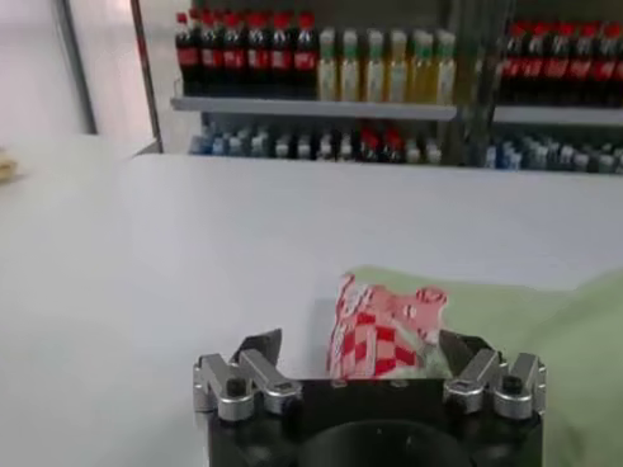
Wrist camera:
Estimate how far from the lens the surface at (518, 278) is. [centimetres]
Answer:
Roughly 33.7 cm.
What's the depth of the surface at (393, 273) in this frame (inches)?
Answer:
Roughly 13.4 in.
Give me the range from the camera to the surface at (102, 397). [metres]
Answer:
Roughly 0.235 m.
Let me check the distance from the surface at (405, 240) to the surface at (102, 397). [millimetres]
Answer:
Roughly 271 mm.
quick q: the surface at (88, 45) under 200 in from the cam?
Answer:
Yes.
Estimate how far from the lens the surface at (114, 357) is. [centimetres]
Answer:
Roughly 26.1 cm.
